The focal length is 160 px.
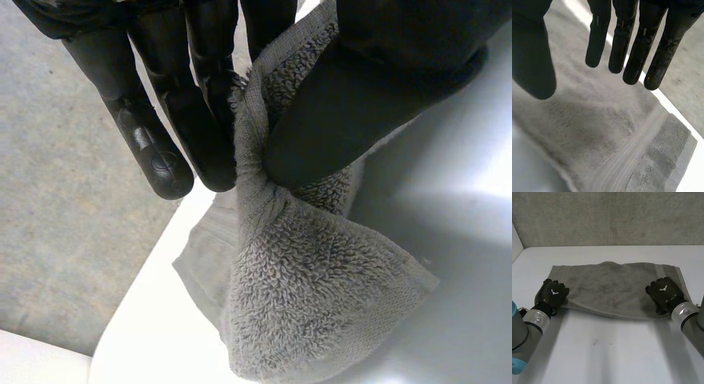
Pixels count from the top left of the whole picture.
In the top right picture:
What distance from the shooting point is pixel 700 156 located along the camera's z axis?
0.510 metres

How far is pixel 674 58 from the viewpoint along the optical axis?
612 mm

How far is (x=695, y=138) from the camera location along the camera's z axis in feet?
1.851

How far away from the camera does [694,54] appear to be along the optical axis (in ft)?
1.899

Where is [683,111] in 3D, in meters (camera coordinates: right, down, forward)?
(0.291, 0.061, 0.623)

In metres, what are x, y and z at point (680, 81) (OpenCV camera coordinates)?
(0.277, -0.056, 0.614)

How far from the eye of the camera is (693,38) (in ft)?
1.883

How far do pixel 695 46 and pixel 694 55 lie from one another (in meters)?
0.031

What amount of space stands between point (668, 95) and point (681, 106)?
0.215 feet

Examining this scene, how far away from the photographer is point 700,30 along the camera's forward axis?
0.559m

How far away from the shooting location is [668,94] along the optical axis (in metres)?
0.642

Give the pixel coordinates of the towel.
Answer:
(605, 136)

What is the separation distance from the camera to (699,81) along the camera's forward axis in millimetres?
583
